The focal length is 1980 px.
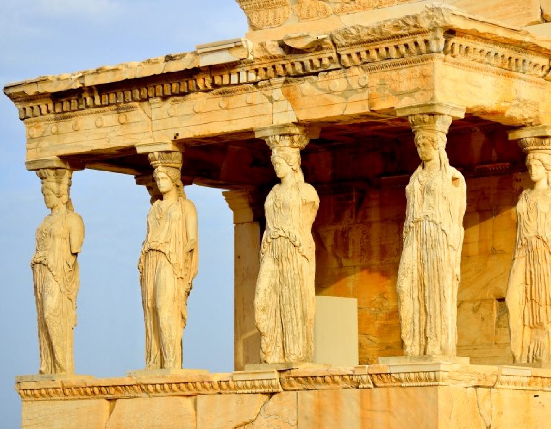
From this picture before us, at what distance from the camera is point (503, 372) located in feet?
58.8

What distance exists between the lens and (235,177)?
22422mm

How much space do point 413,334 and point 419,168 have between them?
4.97ft

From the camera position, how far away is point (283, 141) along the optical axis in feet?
61.6

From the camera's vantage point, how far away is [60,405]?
66.3 feet

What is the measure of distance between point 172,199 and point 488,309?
3.56 meters

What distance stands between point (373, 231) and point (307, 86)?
337 cm

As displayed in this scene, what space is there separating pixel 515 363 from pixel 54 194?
5179 mm

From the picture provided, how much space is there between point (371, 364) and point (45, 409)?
3454 millimetres

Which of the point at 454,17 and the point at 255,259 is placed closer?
the point at 454,17

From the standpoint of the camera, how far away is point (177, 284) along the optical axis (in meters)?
19.6

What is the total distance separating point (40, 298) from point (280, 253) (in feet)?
10.4

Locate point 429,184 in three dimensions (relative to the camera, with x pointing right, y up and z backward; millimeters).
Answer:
(1384, 271, -17859)

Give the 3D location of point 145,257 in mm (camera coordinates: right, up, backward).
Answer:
(-1289, -428, -19719)

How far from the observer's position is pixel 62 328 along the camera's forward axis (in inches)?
806

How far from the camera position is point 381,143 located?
21.7 meters

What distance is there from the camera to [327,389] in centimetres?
1806

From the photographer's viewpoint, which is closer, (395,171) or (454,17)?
(454,17)

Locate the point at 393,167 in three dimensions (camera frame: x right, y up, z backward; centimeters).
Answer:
(129, 52, -2166)

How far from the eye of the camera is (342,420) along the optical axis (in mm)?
17922
